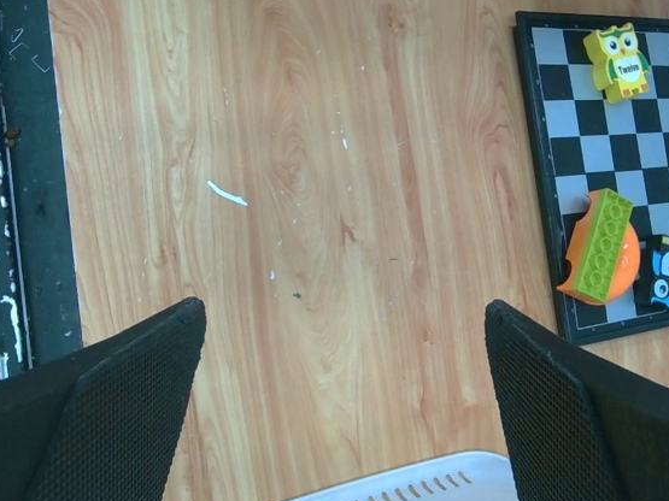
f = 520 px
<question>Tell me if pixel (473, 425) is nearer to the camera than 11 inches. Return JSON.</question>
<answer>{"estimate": false}</answer>
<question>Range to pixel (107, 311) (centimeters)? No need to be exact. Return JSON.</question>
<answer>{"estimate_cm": 38}</answer>
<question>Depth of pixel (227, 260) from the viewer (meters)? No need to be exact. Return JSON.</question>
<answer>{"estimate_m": 0.40}</answer>
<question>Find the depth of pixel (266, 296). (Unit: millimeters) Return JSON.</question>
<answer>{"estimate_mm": 407}</answer>
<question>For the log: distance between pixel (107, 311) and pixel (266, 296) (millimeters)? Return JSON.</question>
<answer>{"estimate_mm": 113}</answer>
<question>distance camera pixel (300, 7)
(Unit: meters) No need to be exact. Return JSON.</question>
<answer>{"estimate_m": 0.43}</answer>
